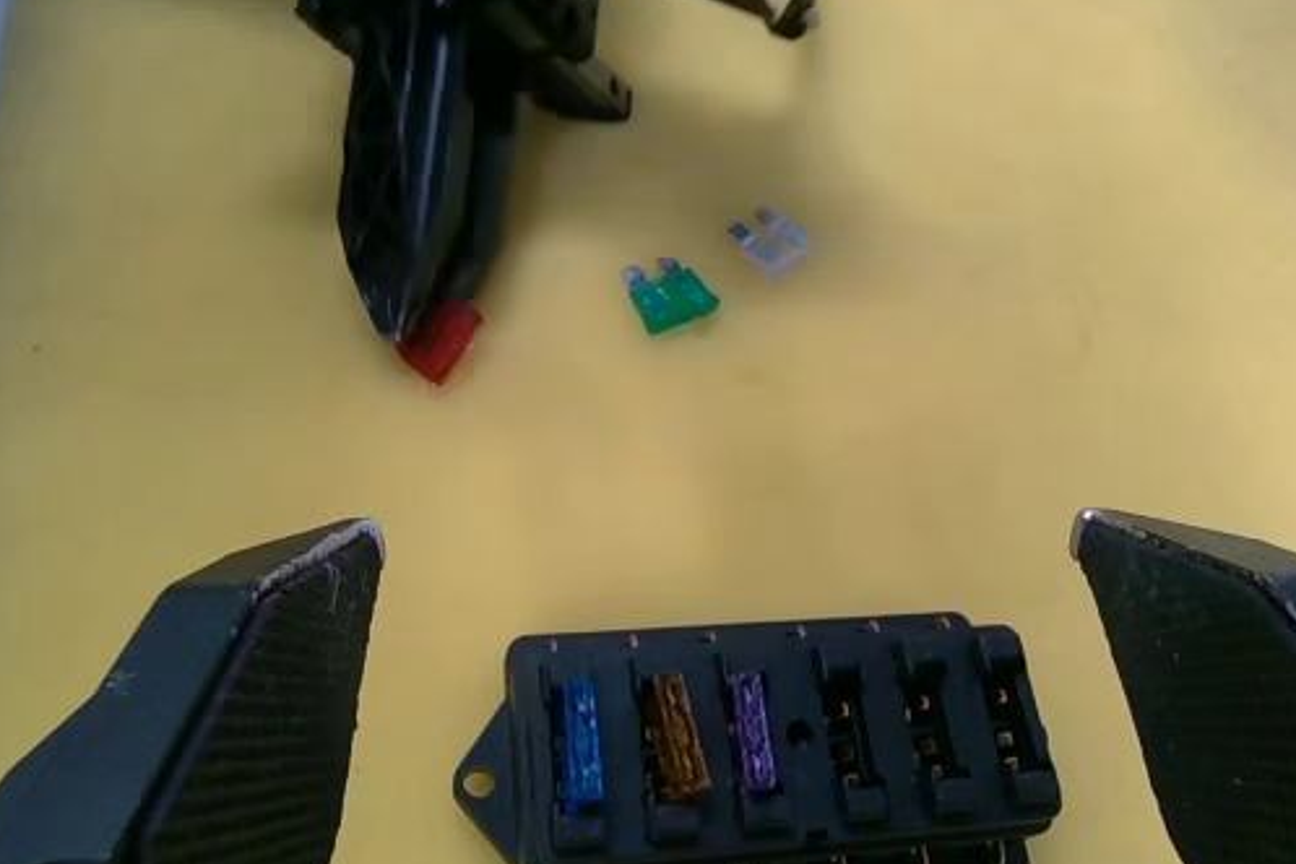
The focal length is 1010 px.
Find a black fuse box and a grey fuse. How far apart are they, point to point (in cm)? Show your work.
Black fuse box: at (800, 795), depth: about 16.6 cm
Grey fuse: at (774, 240), depth: about 25.7 cm
Offset in the image plane: about 11.1 cm
Depth offset = 25.7 - 16.6 = 9.1 cm
Distance = sqrt(offset in the image plane^2 + depth offset^2) = sqrt(11.1^2 + 9.1^2) = 14.4 cm
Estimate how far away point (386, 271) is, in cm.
20.8
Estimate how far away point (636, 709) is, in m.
0.170
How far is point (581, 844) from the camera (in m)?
0.157
